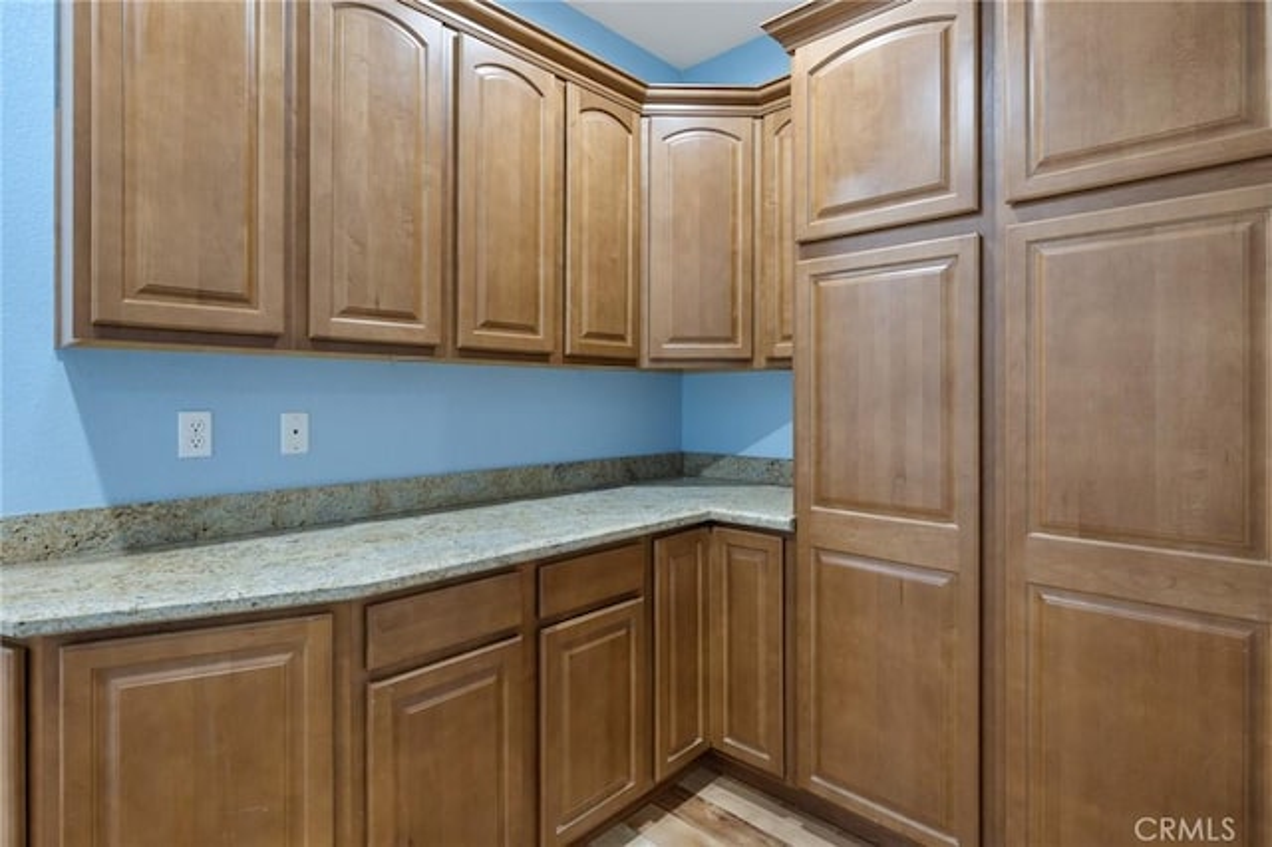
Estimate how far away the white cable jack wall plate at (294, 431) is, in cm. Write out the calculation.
Edge pixels: (294, 412), (294, 454)
Actual span ~ 12.1 cm
Apparent span = 454 - 412 = 42 px
Focal length ~ 630 px
Depth = focal length * actual span / apparent span = 630 * 12.1 / 42 = 181.5 cm
